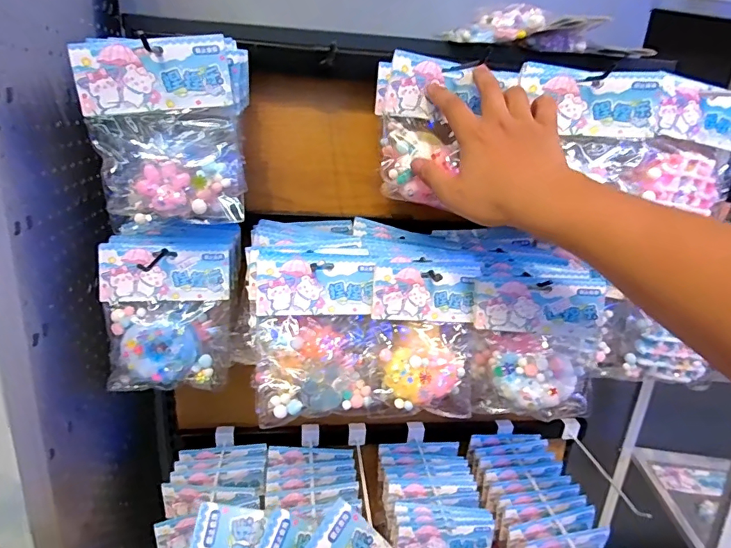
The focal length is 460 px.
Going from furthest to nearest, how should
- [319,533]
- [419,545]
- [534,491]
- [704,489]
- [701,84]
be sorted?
[704,489], [534,491], [419,545], [701,84], [319,533]

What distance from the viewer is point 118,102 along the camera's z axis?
0.400 metres

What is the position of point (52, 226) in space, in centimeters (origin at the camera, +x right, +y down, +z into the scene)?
(-35.5, -5.3, 52.3)

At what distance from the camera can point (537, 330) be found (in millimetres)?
493

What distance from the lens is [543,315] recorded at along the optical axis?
0.491 meters

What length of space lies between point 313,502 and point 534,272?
1.332ft

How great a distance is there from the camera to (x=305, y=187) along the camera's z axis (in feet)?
2.032

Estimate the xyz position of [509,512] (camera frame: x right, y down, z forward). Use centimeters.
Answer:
(19.5, 32.2, 62.1)

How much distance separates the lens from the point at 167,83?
404 mm

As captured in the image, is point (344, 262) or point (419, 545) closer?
point (344, 262)

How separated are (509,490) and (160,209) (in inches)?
23.42

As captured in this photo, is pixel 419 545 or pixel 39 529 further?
pixel 419 545

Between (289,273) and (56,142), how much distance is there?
332mm

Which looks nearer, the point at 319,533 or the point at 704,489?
the point at 319,533

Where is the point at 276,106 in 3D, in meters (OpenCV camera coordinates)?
(-0.111, -0.207, 0.570)

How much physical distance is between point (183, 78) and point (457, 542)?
62.0 cm

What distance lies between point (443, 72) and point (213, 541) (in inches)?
18.16

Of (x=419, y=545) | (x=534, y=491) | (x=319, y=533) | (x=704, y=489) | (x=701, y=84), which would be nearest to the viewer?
(x=319, y=533)

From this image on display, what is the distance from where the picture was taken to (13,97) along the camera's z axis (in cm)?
43.3

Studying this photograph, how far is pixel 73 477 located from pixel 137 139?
445mm

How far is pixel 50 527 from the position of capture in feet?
1.568

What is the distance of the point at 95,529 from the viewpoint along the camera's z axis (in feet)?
2.127

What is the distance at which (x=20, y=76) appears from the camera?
0.445m
